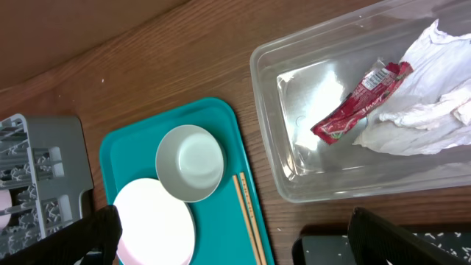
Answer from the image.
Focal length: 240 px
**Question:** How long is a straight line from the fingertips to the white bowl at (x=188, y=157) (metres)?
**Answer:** I estimate 0.333 m.

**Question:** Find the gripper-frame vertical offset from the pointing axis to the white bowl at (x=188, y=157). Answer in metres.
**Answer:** The gripper should go 0.144 m down.

